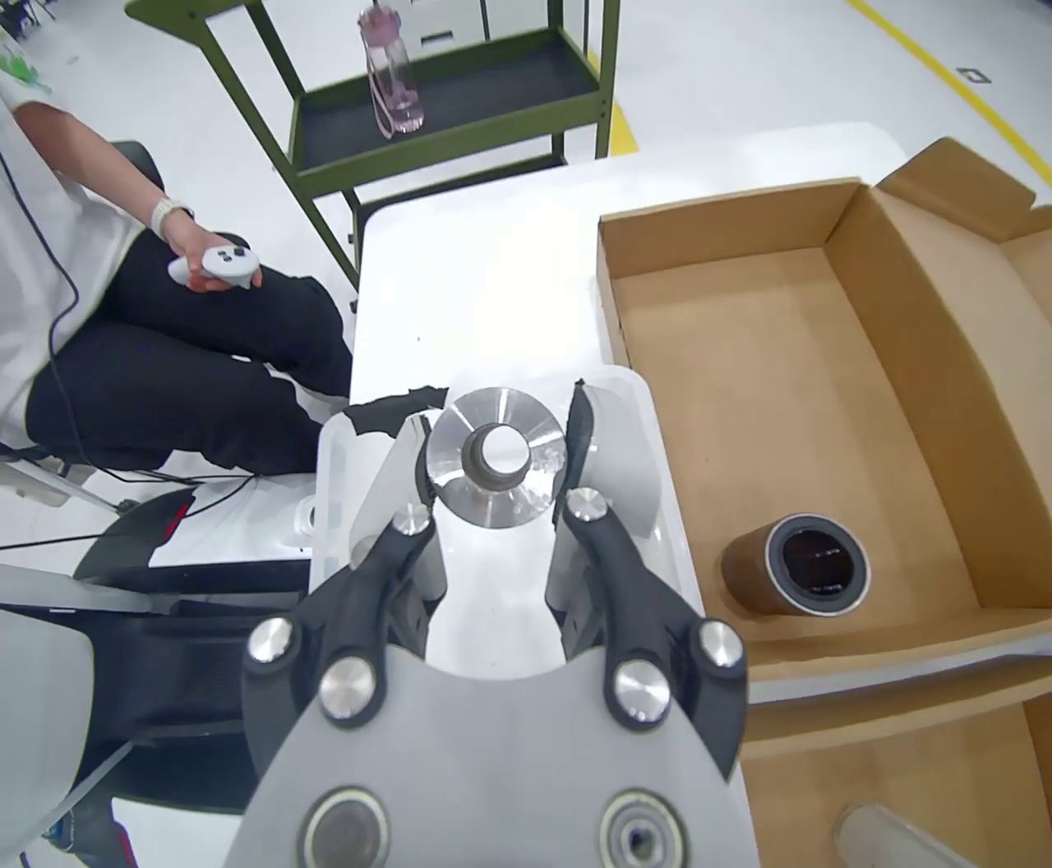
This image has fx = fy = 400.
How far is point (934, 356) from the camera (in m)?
0.242
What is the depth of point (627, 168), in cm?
42.2
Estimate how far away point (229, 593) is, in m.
0.650
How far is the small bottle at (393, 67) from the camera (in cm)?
80.0
